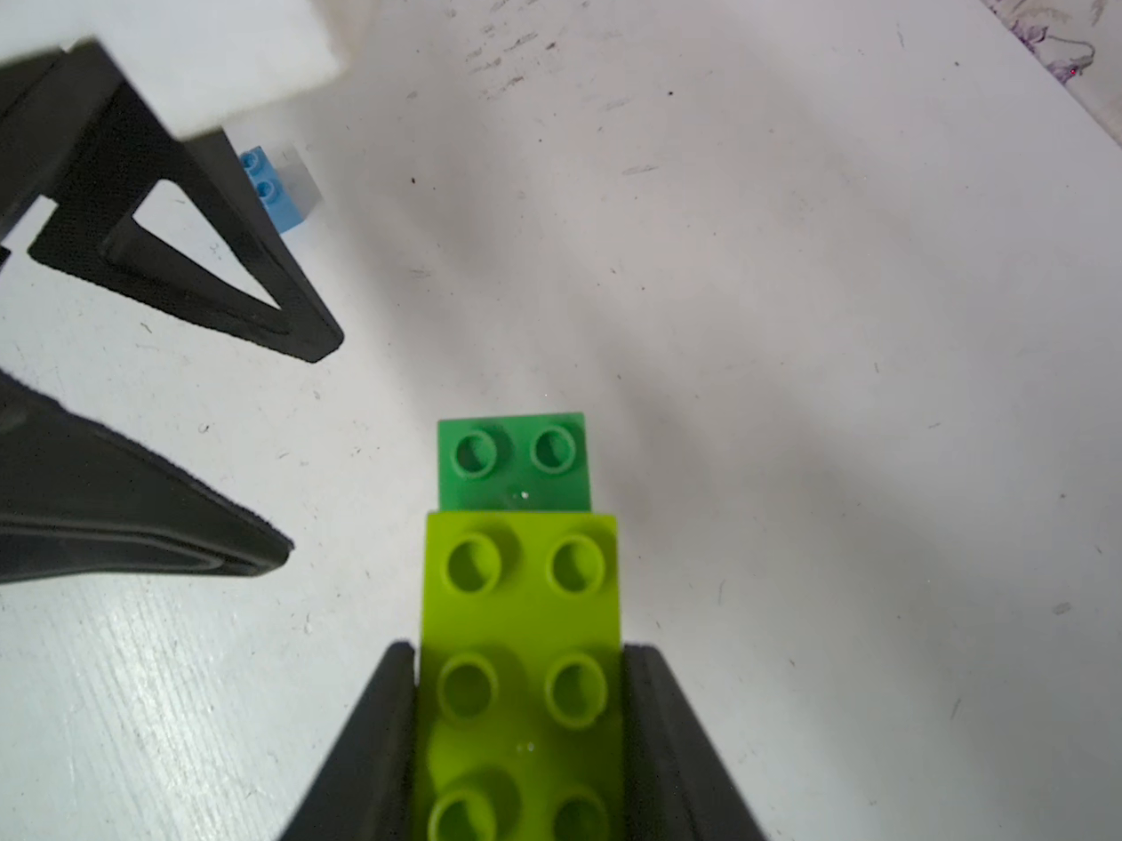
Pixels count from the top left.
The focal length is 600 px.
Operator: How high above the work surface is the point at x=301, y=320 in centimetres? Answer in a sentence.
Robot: Its height is 9.6 centimeters.
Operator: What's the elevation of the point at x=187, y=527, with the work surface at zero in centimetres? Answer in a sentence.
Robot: It's 14.0 centimeters up.
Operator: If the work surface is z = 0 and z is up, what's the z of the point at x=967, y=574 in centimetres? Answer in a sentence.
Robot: It's 0.0 centimeters up.
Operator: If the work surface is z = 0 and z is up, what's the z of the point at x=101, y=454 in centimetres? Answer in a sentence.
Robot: It's 15.7 centimeters up.
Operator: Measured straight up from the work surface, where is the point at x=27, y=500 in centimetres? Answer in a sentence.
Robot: Its height is 16.4 centimeters.
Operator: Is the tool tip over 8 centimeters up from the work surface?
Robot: yes
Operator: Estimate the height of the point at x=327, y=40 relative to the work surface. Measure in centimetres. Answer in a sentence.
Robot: It's 20.6 centimeters up.
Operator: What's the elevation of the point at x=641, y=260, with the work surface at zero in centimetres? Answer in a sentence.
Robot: It's 0.0 centimeters up.
